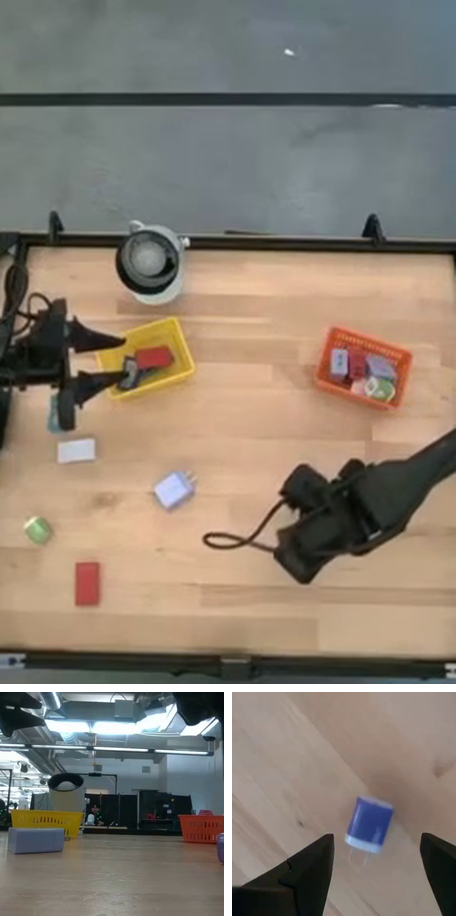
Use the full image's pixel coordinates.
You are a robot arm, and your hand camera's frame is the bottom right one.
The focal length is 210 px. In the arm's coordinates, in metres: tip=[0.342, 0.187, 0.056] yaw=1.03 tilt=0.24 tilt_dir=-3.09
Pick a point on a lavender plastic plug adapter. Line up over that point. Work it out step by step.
Lavender plastic plug adapter: pixel (370, 824)
Where the gripper would land: (383, 826)
Gap right in the image ≈ -0.009 m
Gap up in the image ≈ 0.001 m
Image right, in the arm's axes = (cos(yaw), sin(yaw)) = (cos(1.03), sin(1.03)) = (0.515, 0.857)
Image up, in the arm's axes = (-sin(yaw), cos(yaw)) = (-0.857, 0.515)
Move = gap right × image right + gap up × image up = -0.009 × (0.515, 0.857) + 0.001 × (-0.857, 0.515) = (-0.005, -0.007) m
Target = tip + move = (0.342, 0.187) + (-0.005, -0.007) = (0.337, 0.180) m
Distance to move = √((-0.005)² + (-0.007)²) = 0.009 m
Already lined up (within 0.02 m)? 0.009 < 0.02, so yes
